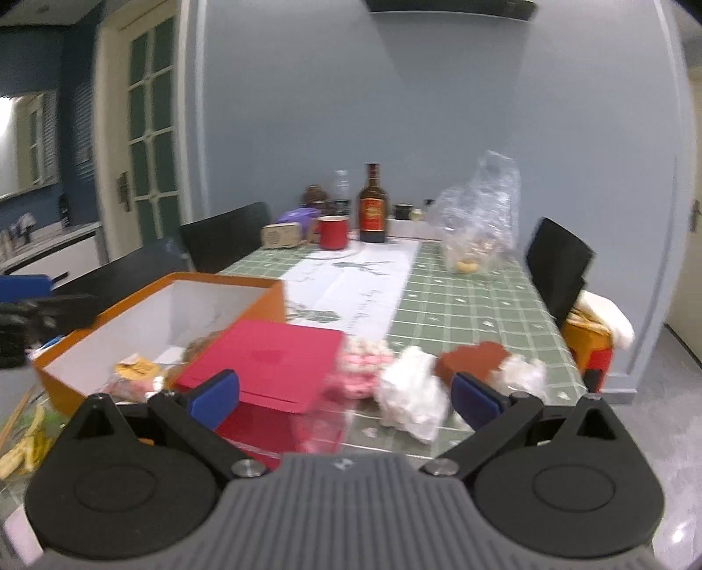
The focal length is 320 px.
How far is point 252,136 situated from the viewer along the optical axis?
118.0cm

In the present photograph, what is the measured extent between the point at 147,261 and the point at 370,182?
2.238 ft

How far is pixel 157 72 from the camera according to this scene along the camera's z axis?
4.130 feet

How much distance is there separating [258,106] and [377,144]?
1.666ft

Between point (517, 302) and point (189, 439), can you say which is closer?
point (189, 439)

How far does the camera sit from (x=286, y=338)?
30.3 centimetres

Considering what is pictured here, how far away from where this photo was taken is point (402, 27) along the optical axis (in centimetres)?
86.5

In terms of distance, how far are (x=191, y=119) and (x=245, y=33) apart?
46.0 cm

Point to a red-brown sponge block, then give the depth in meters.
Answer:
[476, 360], 0.378 meters

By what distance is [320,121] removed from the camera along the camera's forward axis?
43.01 inches

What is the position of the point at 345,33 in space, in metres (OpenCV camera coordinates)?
(-0.001, -0.958, 0.923)

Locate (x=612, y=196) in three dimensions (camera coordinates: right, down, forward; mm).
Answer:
(995, -369, 884)

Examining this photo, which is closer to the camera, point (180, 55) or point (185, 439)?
point (185, 439)

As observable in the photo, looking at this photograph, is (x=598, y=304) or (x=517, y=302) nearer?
(x=517, y=302)

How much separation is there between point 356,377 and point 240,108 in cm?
123.2

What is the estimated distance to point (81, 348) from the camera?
31.9 centimetres

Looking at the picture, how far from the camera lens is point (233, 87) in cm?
111.0

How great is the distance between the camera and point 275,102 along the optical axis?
3.607 ft

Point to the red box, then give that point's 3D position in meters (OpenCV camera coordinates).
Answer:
[268, 364], at (-0.065, 0.058, 0.266)
